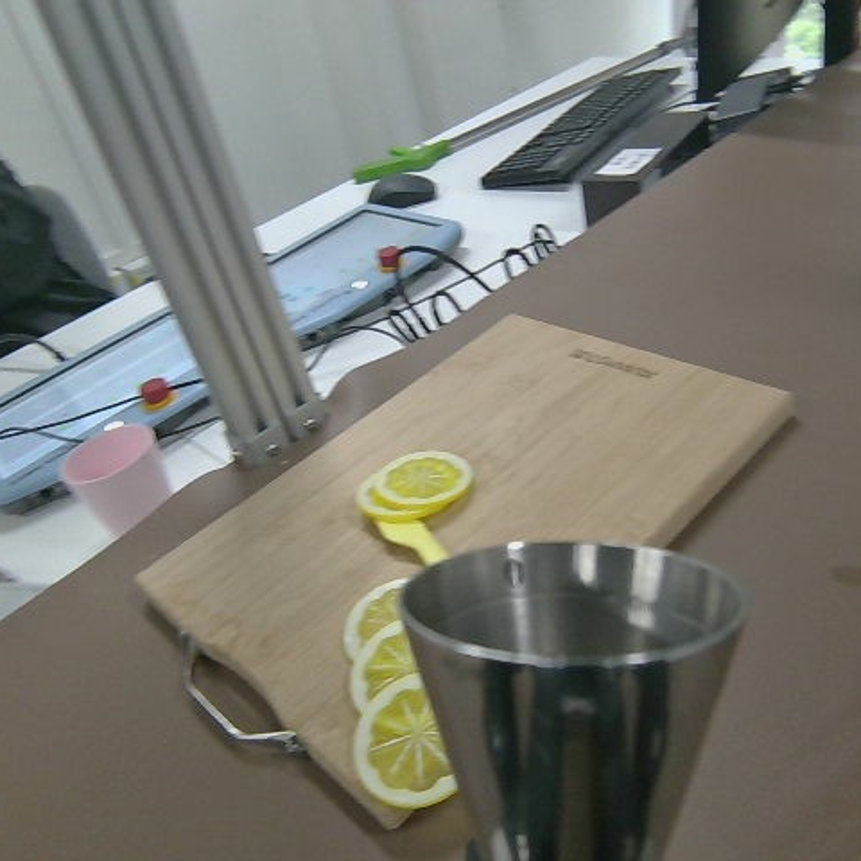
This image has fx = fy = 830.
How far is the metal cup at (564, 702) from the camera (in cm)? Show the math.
Actual size ≈ 5.0 cm
Edges: (431, 702), (714, 702)
Size in the image = 714 − 431 = 283 px
Depth = focal length × actual size ÷ size in the image = 830 × 5.0 ÷ 283 = 14.7 cm
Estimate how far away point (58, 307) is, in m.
1.17
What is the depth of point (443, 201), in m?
1.24
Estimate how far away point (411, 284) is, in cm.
101.4
